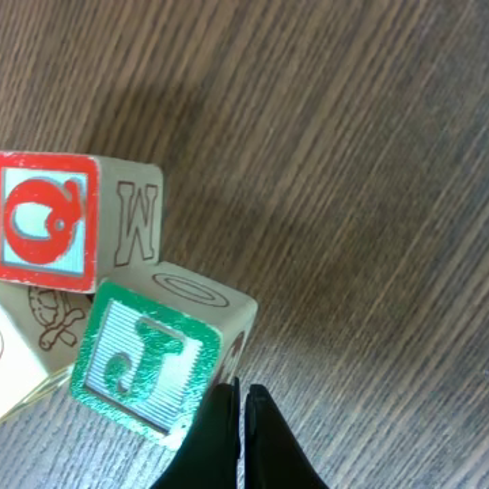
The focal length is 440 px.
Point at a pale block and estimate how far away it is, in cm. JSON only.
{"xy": [171, 319], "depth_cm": 9.1}
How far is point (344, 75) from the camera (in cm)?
10.5
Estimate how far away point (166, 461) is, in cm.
12.8
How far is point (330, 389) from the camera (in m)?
0.113
